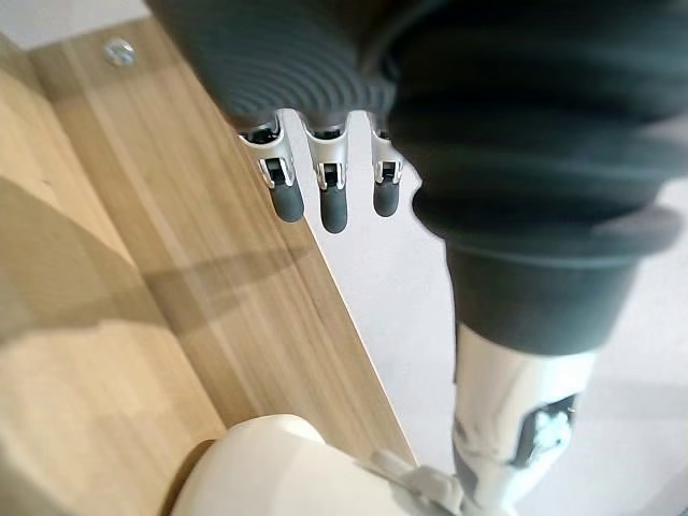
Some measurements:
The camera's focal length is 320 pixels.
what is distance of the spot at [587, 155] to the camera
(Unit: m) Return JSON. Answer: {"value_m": 0.042}
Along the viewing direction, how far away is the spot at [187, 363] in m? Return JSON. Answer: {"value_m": 0.105}
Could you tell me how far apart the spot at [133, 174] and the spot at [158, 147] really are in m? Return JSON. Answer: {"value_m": 0.012}
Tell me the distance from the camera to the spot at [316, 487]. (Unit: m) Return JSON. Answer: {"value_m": 0.082}
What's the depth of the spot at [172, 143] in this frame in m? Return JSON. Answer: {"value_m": 0.112}
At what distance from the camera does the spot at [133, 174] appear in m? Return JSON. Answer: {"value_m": 0.110}
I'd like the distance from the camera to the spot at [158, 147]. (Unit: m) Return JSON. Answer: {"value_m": 0.112}
